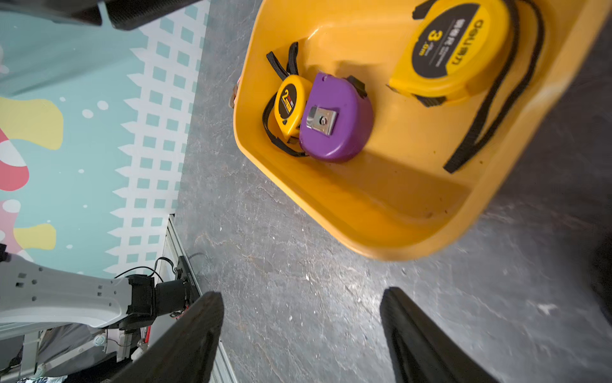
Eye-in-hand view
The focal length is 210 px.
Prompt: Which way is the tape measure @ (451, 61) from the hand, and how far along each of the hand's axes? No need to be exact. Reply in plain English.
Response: 87 millimeters to the right, 92 millimeters up and 80 millimeters forward in the gripper frame.

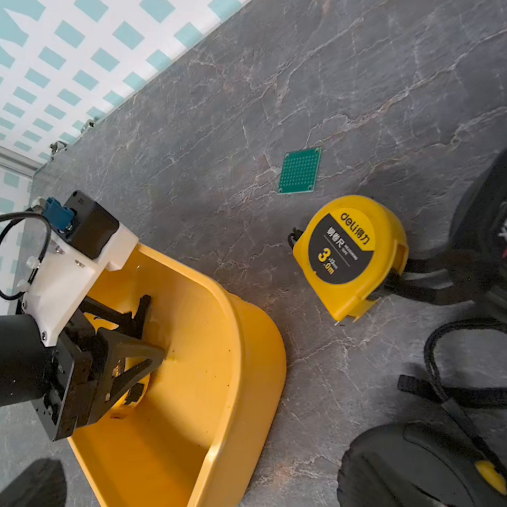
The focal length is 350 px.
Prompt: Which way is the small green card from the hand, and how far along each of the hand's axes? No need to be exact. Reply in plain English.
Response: 66 millimeters to the right, 37 millimeters up and 198 millimeters forward in the gripper frame.

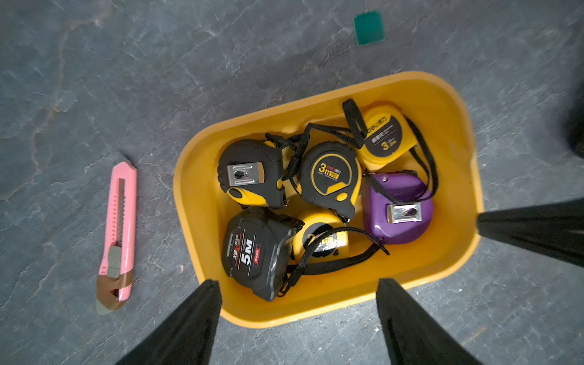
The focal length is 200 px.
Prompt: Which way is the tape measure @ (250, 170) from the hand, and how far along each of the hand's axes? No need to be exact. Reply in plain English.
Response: 41 millimeters to the left, 6 millimeters up and 116 millimeters forward in the gripper frame.

